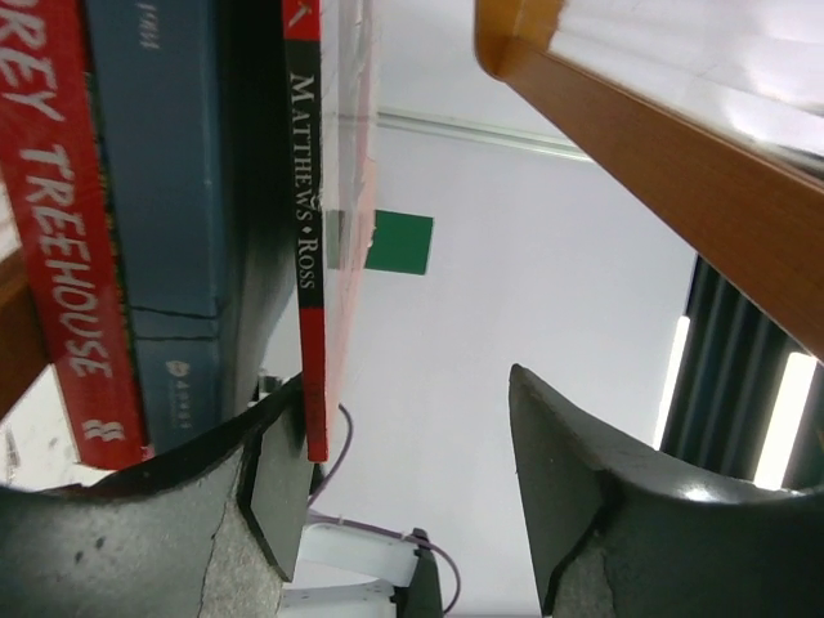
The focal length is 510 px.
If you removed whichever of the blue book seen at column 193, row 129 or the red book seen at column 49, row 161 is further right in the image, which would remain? The red book.
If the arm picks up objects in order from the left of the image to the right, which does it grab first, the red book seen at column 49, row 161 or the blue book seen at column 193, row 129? The red book.
